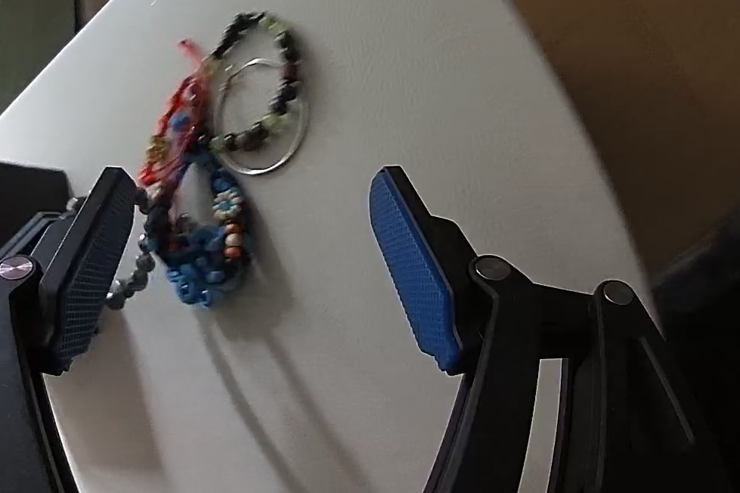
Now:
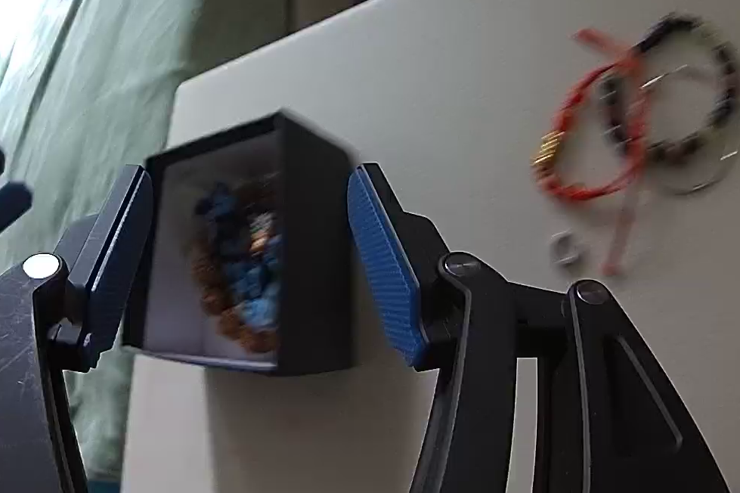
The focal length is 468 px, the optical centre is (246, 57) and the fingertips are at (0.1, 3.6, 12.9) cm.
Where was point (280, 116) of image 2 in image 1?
out of view
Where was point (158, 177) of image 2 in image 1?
out of view
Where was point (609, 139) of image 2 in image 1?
[199, 136]
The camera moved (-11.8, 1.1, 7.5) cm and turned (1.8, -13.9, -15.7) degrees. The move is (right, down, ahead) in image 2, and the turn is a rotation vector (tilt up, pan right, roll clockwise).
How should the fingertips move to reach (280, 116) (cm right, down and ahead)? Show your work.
Same point in image 1: out of view, so can't triangulate
Estimated depth ≈ 19.4 cm
Right of the camera = (x - centre x) · depth / focal length = (280 - 246) · 19.4 / 468 = 1.4 cm
Down from the camera = (y - centre y) · depth / focal length = (116 - 57) · 19.4 / 468 = 2.4 cm
Offset = (right, down, depth) - fingertips = (1.4, 2.4, 19.4) - (0.1, 3.6, 12.9) = (1.3, -1.2, 6.5) cm
Is that point where the fingertips would close? no
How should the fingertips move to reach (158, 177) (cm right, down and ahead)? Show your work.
Same point in image 1: out of view, so can't triangulate
Estimated depth ≈ 25.3 cm
Right of the camera ≈ -5.0 cm
Down from the camera ≈ 6.7 cm
Offset = (right, down, depth) - fingertips = (-5.0, 6.7, 25.3) - (0.1, 3.6, 12.9) = (-5.1, 3.1, 12.4) cm
Is that point where the fingertips would close? no
